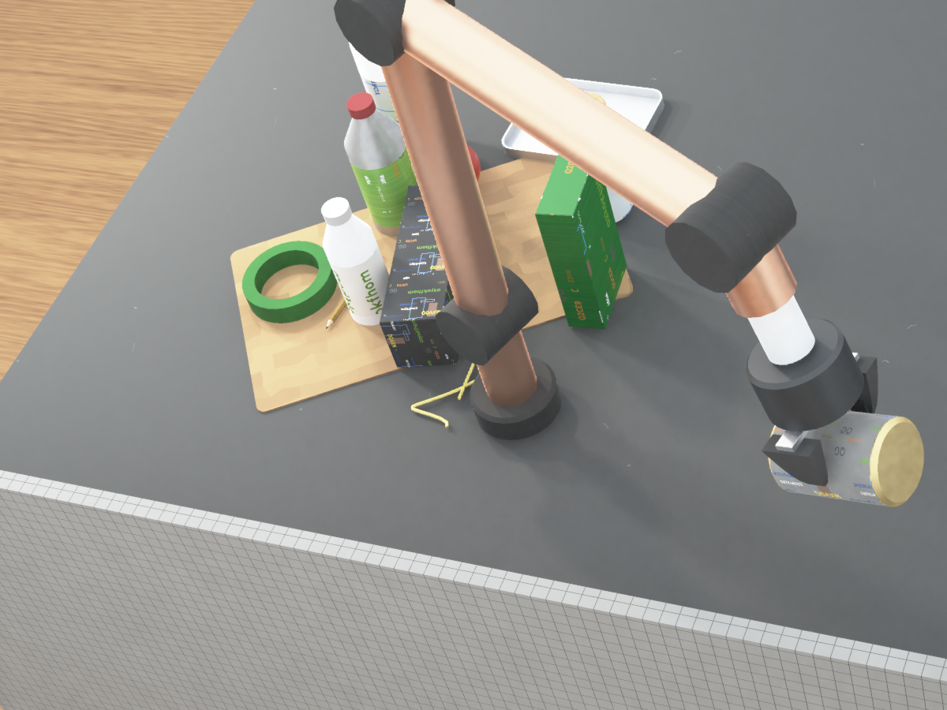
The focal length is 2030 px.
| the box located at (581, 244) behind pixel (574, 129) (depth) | 0.5 m. |
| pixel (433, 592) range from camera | 1.8 m. |
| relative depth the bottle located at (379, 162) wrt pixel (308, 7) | -0.4 m. |
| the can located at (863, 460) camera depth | 1.6 m. |
